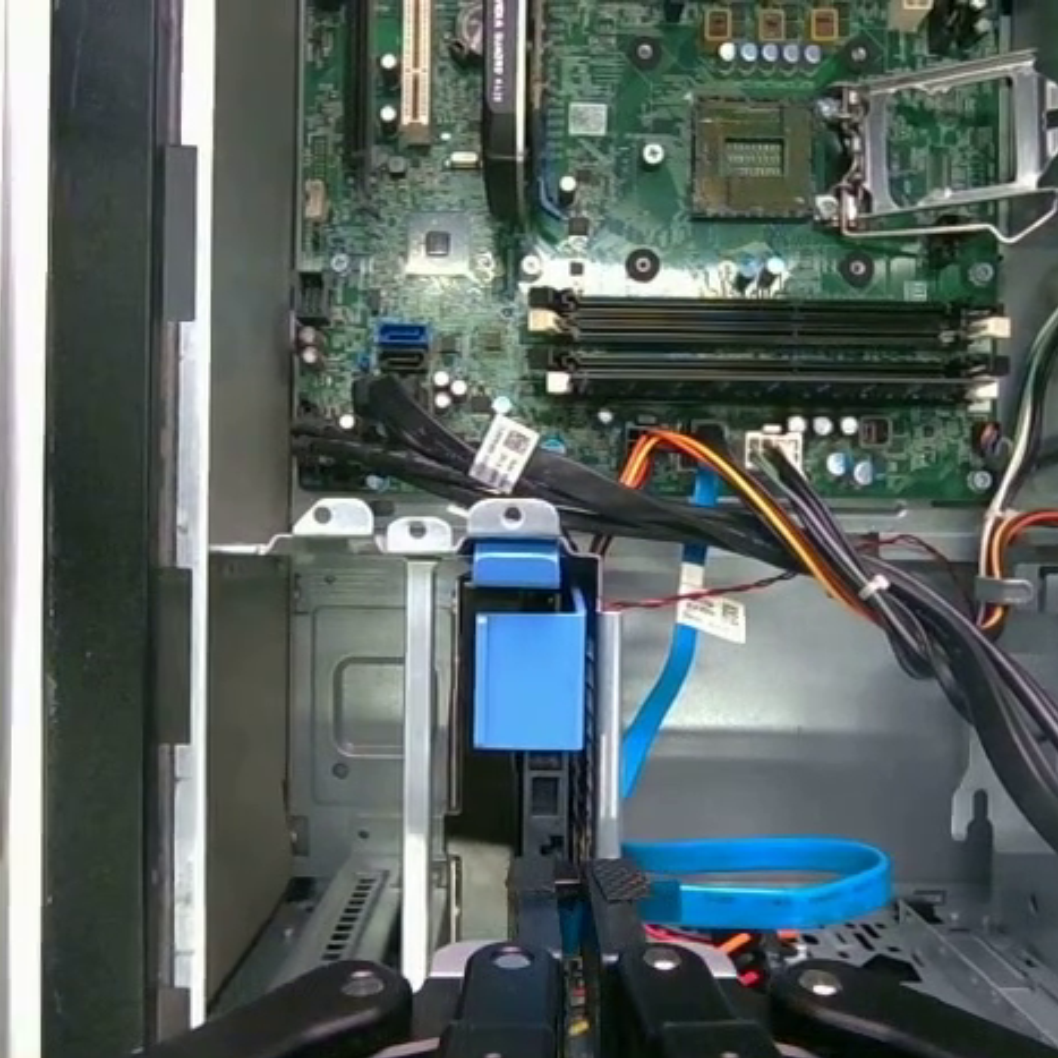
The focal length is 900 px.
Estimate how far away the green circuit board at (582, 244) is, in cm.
31.4
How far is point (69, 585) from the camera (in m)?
0.156
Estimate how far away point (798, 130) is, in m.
0.311
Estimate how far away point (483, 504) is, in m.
0.172
